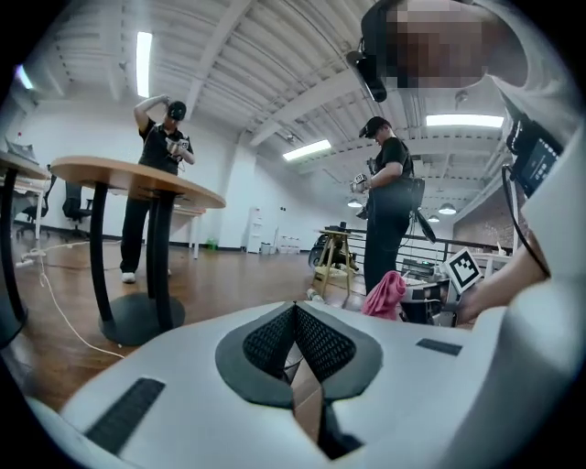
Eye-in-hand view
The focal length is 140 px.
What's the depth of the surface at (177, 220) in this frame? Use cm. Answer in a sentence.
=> The surface at (177, 220) is at a depth of 240 centimeters.
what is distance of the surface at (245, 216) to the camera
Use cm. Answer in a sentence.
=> The distance from the camera to the surface at (245, 216) is 339 centimeters.
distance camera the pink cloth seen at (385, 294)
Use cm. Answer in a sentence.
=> From the lens, the pink cloth seen at (385, 294) is about 21 centimeters away.
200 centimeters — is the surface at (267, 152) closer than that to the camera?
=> no
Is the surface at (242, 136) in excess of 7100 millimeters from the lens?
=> no
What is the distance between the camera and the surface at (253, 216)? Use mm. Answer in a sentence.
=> From the lens, the surface at (253, 216) is about 3414 millimeters away.
